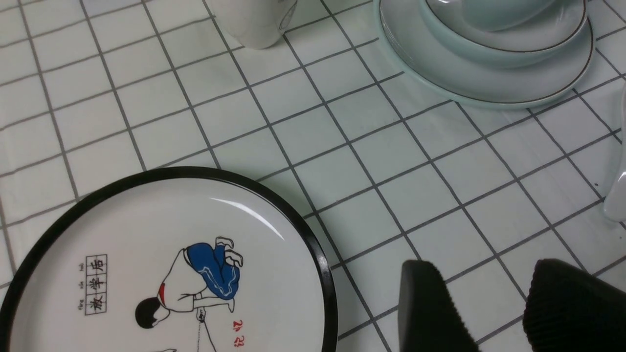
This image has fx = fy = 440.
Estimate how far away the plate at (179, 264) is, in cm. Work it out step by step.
True span ~ 18.2 cm
Opposite edges: (24, 259), (325, 259)
Apparent span = 325 - 24 = 301 px
Distance = focal length * true span / apparent span = 440 * 18.2 / 301 = 26.6 cm
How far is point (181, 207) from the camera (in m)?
0.299
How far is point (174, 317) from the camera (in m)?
0.271
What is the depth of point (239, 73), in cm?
36.3
